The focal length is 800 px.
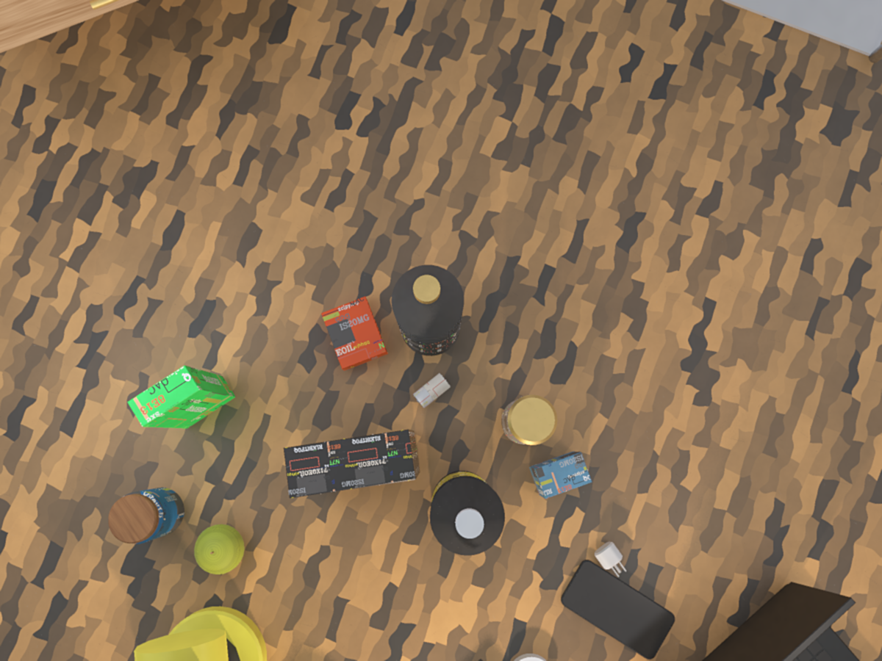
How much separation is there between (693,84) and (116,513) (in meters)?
1.05

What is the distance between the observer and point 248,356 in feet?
3.91

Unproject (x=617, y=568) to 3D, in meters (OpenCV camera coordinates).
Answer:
(0.251, 0.339, 1.142)

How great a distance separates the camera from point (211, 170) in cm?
123.1

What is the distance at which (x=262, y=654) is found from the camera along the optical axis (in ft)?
3.64

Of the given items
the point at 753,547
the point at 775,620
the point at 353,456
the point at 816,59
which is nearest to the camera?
the point at 353,456

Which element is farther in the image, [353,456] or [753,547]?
[753,547]

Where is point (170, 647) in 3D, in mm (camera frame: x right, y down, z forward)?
(-328, 384, 969)

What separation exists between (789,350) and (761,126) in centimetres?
35.0

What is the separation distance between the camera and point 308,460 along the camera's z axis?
3.154 ft

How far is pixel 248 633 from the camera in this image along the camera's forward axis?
3.629ft

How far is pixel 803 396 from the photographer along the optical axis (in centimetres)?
118.5

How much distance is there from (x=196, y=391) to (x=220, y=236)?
12.02 inches

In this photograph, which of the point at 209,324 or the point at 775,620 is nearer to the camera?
the point at 775,620

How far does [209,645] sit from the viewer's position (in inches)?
38.23

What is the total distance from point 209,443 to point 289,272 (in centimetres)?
27.9

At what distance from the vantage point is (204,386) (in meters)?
1.04
